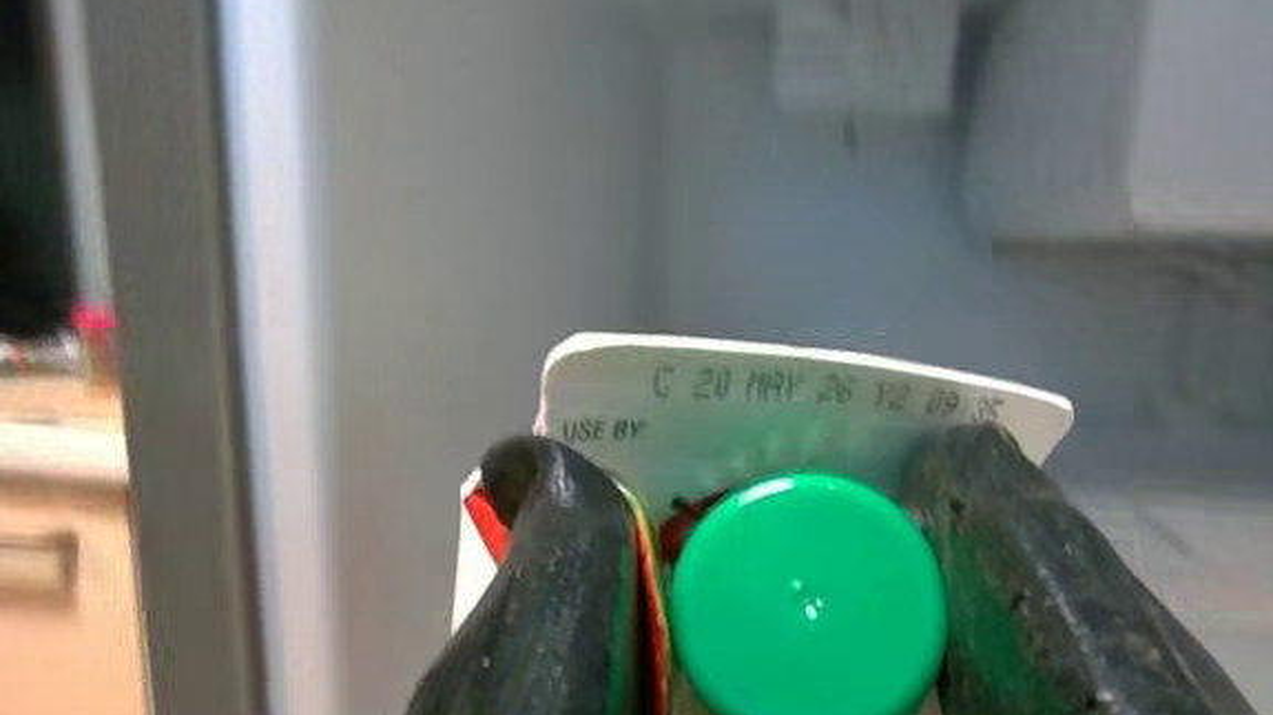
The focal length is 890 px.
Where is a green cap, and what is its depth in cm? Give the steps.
Location: (809, 594)
Endpoints: (711, 713), (908, 516)
Apparent size = √((908 - 711)² + (713 - 516)²) = 279 px
Actual size ≈ 2.7 cm
Distance from the camera = focal length · actual size / apparent size = 890 · 2.7 / 279 = 8.6 cm
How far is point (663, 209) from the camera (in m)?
0.457
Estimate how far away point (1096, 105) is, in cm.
24.1
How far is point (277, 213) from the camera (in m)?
0.145
